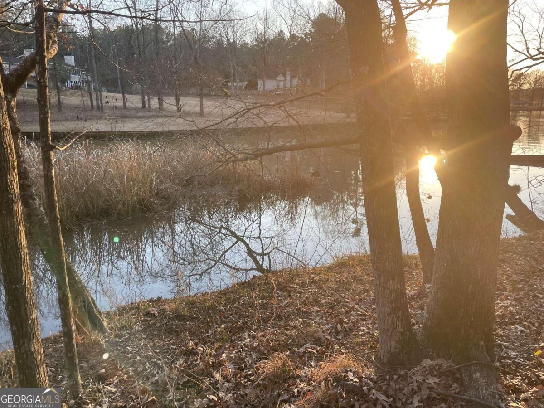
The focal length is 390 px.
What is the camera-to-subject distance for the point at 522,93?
8.62m

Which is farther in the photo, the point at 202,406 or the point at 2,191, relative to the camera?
the point at 202,406

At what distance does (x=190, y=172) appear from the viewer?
12.6m

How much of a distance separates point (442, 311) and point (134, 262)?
7.18 m

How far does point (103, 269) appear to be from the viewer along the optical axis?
27.5ft

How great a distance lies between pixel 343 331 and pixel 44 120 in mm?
3513

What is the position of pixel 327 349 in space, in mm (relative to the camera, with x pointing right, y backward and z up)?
(569, -3996, -1476)

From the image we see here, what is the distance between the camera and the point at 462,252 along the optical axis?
292cm

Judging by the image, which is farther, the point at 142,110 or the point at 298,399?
the point at 142,110

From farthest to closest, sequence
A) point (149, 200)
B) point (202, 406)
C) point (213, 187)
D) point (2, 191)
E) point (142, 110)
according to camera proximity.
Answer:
point (142, 110) > point (213, 187) > point (149, 200) > point (202, 406) > point (2, 191)

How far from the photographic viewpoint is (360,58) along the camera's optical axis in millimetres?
2920

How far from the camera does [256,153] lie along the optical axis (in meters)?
5.34

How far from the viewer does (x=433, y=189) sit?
14516 mm

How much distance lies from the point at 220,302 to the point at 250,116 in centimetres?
282

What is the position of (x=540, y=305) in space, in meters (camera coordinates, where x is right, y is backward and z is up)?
(2.99, -4.39, -1.13)

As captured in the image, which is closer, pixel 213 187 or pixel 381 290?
pixel 381 290

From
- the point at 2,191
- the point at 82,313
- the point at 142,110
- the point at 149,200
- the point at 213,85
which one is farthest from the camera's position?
the point at 142,110

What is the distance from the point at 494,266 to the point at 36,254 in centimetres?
877

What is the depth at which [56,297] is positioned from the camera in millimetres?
6660

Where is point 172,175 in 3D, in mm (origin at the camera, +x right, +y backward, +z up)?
(-3310, -13023, 938)

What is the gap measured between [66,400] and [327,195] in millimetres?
11805

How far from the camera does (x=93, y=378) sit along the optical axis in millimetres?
3723

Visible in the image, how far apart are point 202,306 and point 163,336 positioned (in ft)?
3.30
